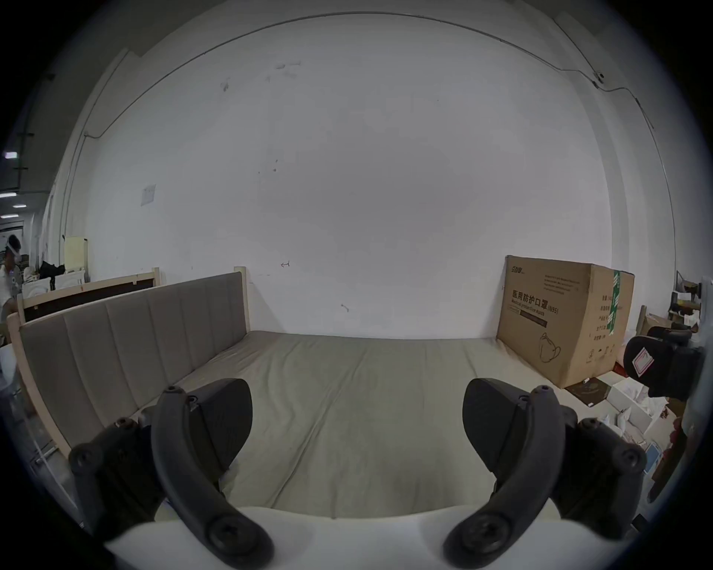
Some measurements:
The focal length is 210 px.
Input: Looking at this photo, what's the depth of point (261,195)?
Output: 104.5 cm.
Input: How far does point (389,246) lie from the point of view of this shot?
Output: 105.8 cm.
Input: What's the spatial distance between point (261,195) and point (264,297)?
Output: 58.6 cm.
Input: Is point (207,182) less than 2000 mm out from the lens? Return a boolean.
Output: True
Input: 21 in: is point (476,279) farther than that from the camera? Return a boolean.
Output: True
